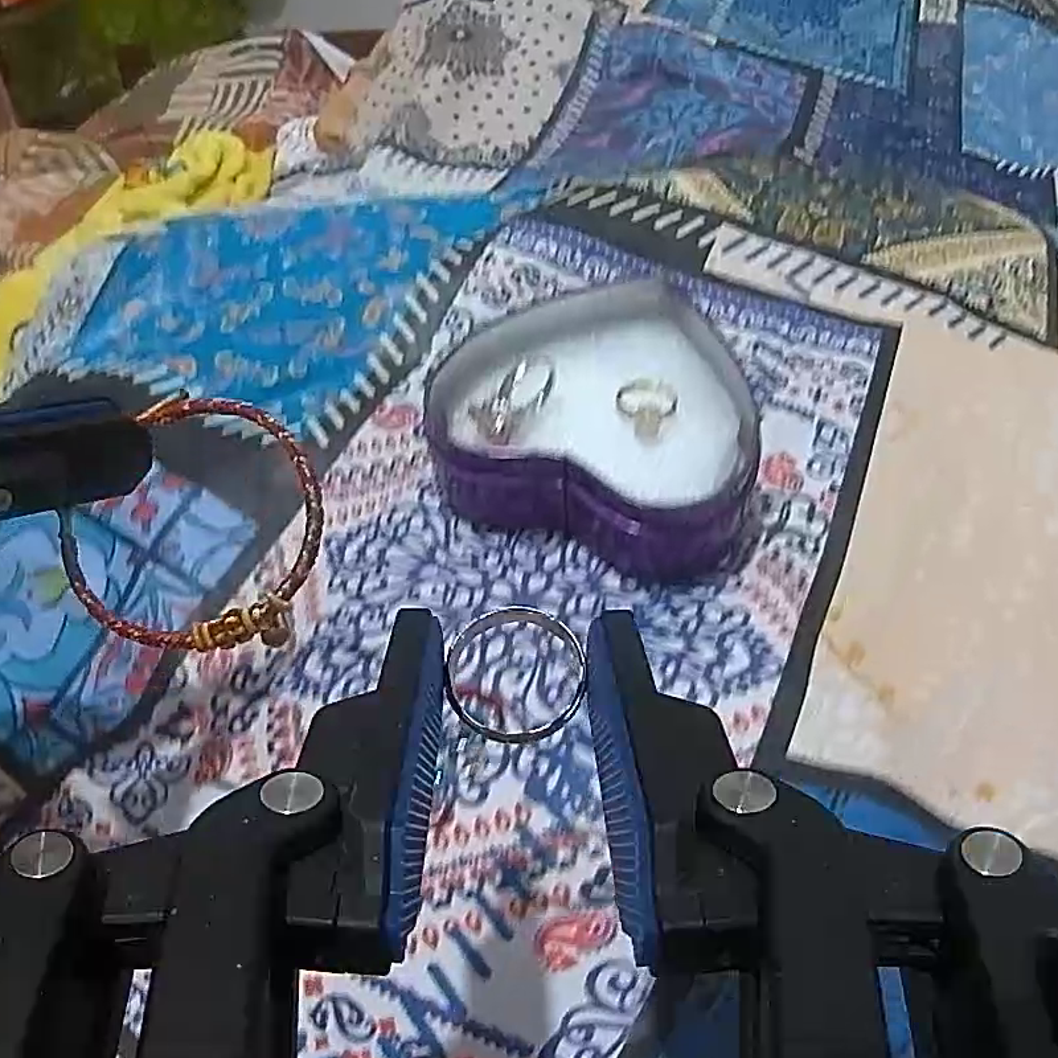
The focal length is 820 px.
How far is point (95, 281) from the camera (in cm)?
42.0
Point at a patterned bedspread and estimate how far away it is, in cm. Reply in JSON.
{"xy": [1030, 586], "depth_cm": 21.6}
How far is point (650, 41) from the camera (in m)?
0.625
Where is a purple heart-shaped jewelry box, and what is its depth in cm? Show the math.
Pixel: (495, 484)
Edge pixels: (444, 493), (752, 397)
Size in the image = sqrt((752 - 444)^2 + (493 - 397)^2) = 323 px
Actual size: about 9.7 cm
Distance from the camera = focal length * actual size / size in the image = 820 * 9.7 / 323 = 24.6 cm
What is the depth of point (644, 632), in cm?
21.4
